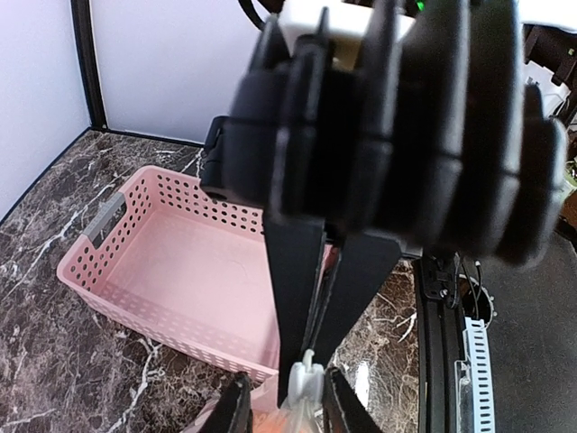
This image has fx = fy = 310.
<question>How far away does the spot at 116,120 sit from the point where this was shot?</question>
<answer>67.5 centimetres.</answer>
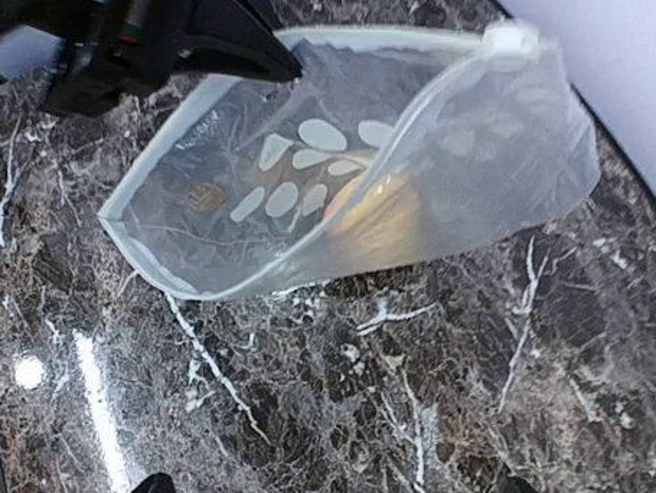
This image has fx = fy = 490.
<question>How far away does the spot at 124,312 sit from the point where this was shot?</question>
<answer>41.0 centimetres.</answer>
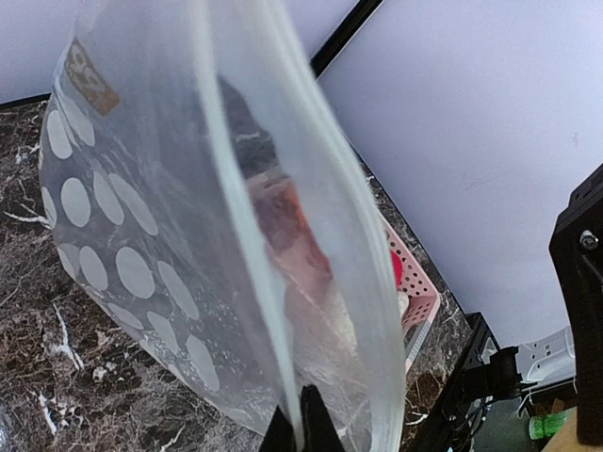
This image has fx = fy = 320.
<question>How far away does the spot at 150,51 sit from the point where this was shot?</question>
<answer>11.5 centimetres.</answer>
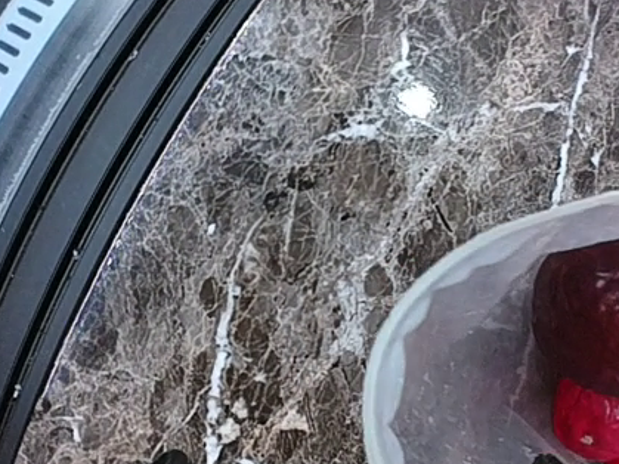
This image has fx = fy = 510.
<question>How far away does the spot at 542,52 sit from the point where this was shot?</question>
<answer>27.3 centimetres.</answer>
